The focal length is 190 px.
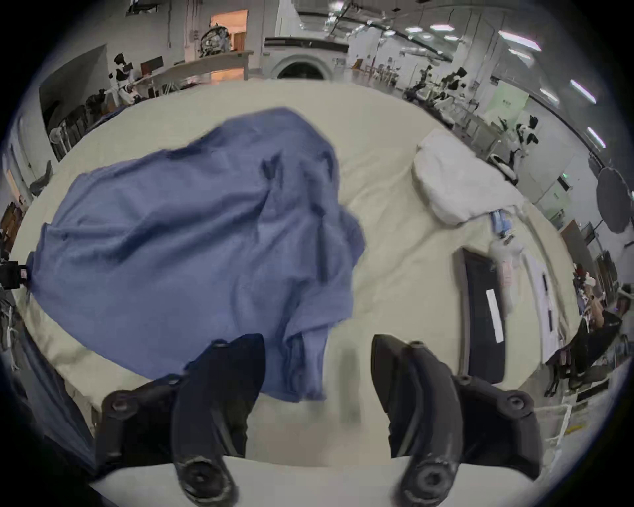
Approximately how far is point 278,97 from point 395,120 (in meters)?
0.314

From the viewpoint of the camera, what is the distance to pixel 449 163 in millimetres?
269

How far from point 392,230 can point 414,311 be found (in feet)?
0.284

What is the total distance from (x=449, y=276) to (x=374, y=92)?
895 mm

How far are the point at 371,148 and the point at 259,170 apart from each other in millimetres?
189

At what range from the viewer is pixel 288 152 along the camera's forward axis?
20.0cm

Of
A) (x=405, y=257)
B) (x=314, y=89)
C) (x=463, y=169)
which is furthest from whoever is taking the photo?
(x=314, y=89)

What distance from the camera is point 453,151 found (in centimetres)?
32.6

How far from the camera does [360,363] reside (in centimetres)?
12.7

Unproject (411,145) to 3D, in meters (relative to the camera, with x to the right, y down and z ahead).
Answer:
(0.192, -0.220, 0.311)

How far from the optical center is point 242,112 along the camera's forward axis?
0.998 feet

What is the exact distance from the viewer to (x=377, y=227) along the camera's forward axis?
0.620ft

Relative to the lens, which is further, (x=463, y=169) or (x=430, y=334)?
(x=463, y=169)

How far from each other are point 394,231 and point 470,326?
0.427 feet

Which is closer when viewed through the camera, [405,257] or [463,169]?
[405,257]

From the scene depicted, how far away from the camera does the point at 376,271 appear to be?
165mm

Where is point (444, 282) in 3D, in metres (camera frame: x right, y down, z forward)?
(0.135, 0.030, 0.167)

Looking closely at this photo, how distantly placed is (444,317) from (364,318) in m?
0.087

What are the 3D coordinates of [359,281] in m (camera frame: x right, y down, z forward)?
(0.036, 0.024, 0.159)

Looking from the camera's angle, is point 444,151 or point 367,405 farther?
point 444,151

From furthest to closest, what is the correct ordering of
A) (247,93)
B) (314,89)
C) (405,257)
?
(314,89) → (247,93) → (405,257)

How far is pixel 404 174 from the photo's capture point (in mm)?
241

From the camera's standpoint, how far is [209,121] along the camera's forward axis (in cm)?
28.0
